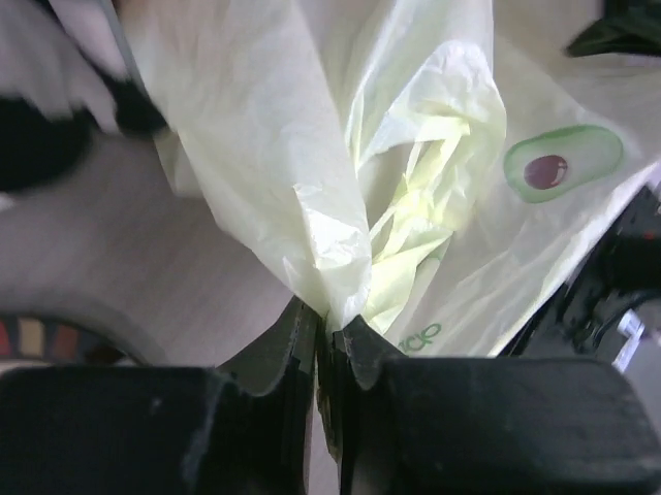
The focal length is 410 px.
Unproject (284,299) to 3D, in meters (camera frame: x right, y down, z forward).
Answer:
(-0.038, 0.041, 0.333)

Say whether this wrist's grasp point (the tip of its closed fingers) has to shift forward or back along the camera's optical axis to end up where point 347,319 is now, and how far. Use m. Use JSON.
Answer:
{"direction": "back", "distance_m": 0.037}

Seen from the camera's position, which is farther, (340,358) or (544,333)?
(544,333)

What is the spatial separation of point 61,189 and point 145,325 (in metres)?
0.11

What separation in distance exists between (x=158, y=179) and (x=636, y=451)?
12.64 inches

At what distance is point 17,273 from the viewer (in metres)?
0.28

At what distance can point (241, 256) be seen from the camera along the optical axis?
323 mm

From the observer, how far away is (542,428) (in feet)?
0.10

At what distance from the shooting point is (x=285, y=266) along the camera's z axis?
0.389 feet

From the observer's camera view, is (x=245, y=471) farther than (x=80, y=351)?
No

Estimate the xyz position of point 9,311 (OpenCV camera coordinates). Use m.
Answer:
(-0.219, 0.042, 0.273)

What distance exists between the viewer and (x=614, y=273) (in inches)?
16.79

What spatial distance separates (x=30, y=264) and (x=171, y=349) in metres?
0.11

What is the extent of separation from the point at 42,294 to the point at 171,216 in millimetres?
102

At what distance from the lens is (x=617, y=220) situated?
442 millimetres

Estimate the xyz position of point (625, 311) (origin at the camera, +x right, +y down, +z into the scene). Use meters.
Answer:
(0.325, 0.069, 0.443)

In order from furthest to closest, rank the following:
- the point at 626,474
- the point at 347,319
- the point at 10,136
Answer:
the point at 10,136, the point at 347,319, the point at 626,474

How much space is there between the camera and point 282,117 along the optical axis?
12.3cm

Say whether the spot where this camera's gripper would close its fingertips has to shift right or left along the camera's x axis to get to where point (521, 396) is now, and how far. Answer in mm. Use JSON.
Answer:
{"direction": "right", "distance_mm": 19}

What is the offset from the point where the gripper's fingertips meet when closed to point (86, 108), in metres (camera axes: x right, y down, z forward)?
(-0.135, -0.098, 0.078)

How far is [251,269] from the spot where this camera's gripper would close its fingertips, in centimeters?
18.6

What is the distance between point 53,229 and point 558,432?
13.00 inches

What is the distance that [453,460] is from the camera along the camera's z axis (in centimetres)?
3.0

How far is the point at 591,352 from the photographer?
1.401 ft

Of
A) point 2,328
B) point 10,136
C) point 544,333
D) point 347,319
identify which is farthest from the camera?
point 544,333

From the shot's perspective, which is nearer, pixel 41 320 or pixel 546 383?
pixel 546 383
